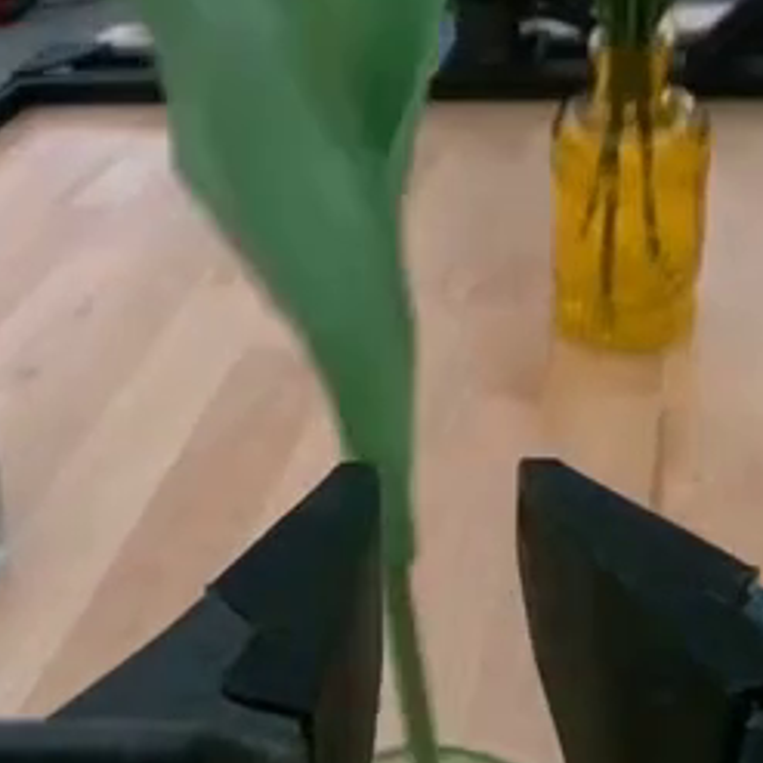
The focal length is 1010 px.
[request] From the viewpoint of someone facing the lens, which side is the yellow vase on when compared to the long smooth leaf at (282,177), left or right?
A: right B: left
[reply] B
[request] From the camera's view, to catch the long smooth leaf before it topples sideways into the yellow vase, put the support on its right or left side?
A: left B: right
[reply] B
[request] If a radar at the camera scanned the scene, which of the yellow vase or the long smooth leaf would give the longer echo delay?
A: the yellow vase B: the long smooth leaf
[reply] A
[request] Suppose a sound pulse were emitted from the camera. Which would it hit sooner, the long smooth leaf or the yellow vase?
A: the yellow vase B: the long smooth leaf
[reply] B
